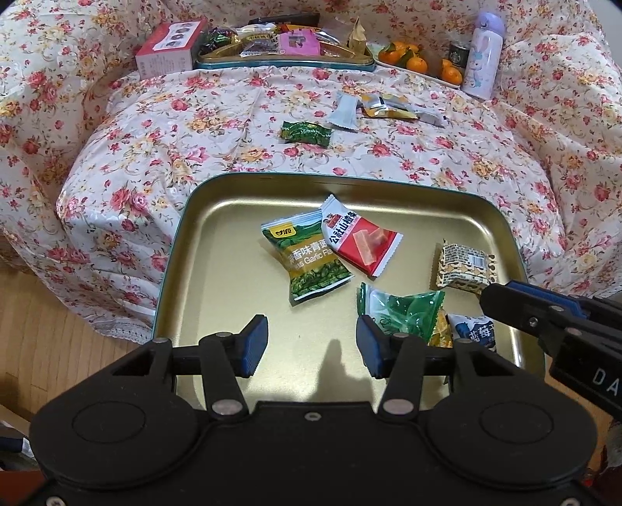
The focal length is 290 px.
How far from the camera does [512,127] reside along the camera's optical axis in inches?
16.27

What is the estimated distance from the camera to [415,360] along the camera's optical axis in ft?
0.27

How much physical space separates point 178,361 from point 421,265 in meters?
0.22

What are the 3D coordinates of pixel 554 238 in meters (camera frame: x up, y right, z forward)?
(0.021, 0.333, 0.300)

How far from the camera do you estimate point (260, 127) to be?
32.5cm

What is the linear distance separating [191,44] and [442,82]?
0.45 meters

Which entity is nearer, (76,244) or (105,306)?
(76,244)

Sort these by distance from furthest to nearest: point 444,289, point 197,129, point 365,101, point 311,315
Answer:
point 365,101 → point 197,129 → point 444,289 → point 311,315

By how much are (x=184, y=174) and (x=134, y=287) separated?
0.17 metres

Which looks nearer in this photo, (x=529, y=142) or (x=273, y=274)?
(x=273, y=274)

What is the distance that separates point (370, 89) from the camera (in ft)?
1.34

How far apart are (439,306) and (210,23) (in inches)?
25.61

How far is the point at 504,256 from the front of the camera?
0.839 ft

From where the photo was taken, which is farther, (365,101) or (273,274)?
(365,101)

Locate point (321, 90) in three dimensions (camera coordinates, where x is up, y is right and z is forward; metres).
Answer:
(0.245, 0.010, 0.387)

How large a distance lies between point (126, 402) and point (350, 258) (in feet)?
0.69

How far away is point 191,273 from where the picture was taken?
22.2 centimetres

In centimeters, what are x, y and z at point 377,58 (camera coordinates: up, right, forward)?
(37.7, 12.2, 45.9)

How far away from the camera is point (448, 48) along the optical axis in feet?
1.51

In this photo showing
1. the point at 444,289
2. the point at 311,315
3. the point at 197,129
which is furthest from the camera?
the point at 197,129

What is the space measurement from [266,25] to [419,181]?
426mm

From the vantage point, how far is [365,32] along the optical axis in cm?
49.2

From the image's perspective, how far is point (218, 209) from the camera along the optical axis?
260mm
